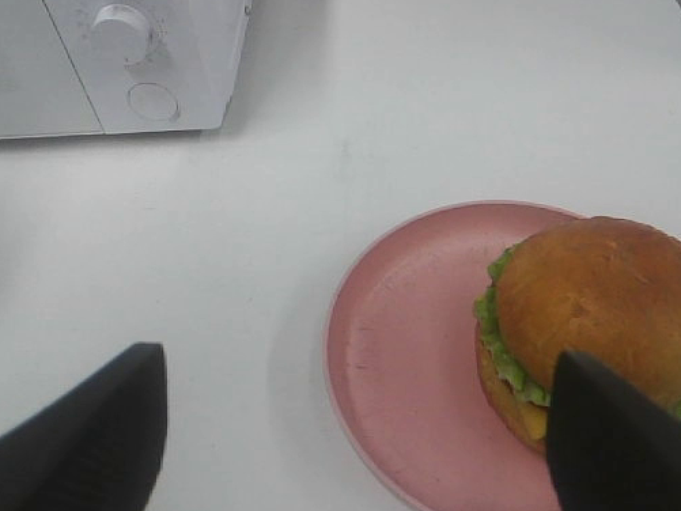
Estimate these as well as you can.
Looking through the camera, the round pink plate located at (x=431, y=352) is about 37.5 cm away.
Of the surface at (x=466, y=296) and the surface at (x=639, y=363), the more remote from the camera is the surface at (x=466, y=296).
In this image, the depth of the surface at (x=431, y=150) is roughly 49.3 cm.
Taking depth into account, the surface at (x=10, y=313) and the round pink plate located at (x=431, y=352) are 26.8 cm apart.
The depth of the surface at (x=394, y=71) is 55.9 cm.
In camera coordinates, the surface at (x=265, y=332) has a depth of 40.8 cm.
